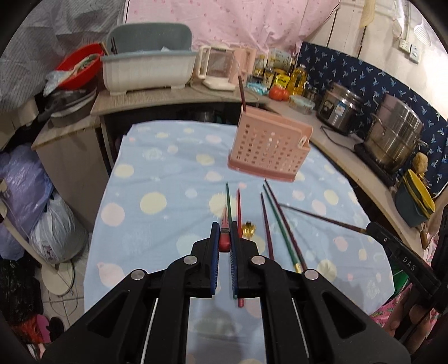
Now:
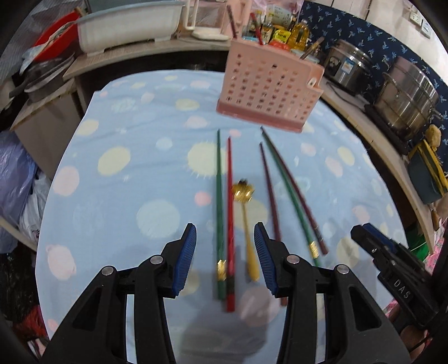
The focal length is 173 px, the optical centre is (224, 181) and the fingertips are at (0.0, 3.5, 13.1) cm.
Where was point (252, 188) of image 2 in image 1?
[254, 227]
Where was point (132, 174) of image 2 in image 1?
[169, 215]
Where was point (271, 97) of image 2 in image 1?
[270, 156]
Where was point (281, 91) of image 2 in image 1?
[277, 152]
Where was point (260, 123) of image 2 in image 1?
[261, 176]
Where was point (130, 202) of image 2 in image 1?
[170, 235]
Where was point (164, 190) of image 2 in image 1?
[195, 228]
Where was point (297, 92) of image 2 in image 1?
[290, 152]
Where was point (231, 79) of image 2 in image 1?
[241, 143]
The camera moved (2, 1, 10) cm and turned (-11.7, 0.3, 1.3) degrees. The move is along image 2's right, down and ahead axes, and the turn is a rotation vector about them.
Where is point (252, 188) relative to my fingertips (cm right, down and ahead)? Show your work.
Match in image 1: (254, 227)
Lens distortion: small
Corrected for the turn = (254, 227) rotated by (11.7, -0.3, -1.3) degrees = (253, 190)
Disparity in y = 190 - 188 = 2 px, too small to triangulate
Depth ≈ 21.4 cm
Right of the camera = (x - centre x) · depth / focal length = (252 - 224) · 21.4 / 173 = 3.5 cm
Down from the camera = (y - centre y) · depth / focal length = (188 - 181) · 21.4 / 173 = 0.9 cm
From the fingertips = (right, down, depth) - fingertips = (3.5, 0.9, 21.4) - (0.0, 3.5, 13.1) = (3.5, -2.6, 8.3) cm
Between the fingers? no
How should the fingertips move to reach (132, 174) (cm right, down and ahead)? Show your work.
Match in image 1: (169, 215)
Lens distortion: too large to triangulate
Depth ≈ 20.0 cm
Right of the camera ≈ -11.9 cm
Down from the camera ≈ -0.9 cm
From the fingertips = (right, down, depth) - fingertips = (-11.9, -0.9, 20.0) - (0.0, 3.5, 13.1) = (-11.9, -4.4, 6.9) cm
Between the fingers? no
